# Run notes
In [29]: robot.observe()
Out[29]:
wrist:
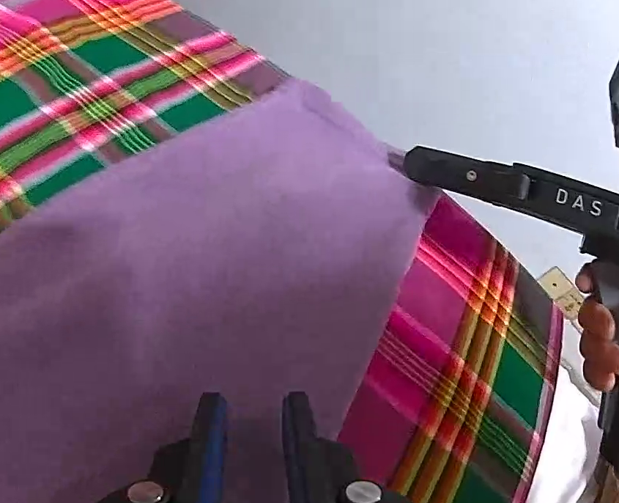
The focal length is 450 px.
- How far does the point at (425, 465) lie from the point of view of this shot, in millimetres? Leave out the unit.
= 157
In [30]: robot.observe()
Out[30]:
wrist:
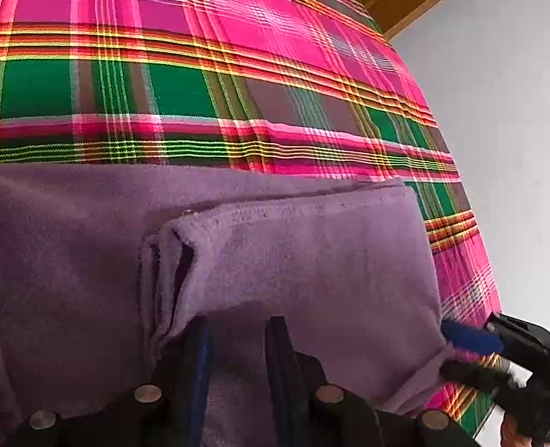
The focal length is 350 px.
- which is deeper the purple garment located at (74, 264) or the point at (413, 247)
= point at (413, 247)
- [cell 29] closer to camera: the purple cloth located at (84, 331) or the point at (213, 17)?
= purple cloth located at (84, 331)
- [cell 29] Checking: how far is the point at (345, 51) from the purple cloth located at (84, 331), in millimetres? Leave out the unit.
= 1063
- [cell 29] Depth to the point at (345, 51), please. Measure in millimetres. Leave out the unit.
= 1040
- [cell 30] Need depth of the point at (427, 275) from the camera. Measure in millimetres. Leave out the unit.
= 206
